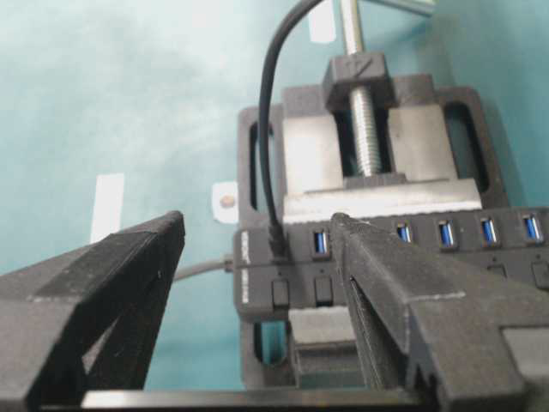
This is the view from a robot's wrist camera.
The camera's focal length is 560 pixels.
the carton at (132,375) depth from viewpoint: No carton visible
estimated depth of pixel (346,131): 36 cm
